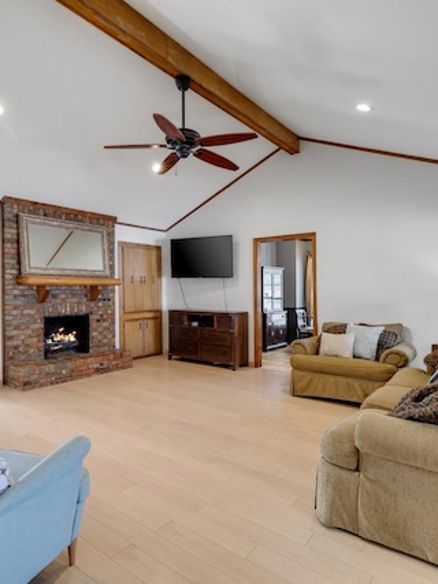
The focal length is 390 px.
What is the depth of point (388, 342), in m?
4.621
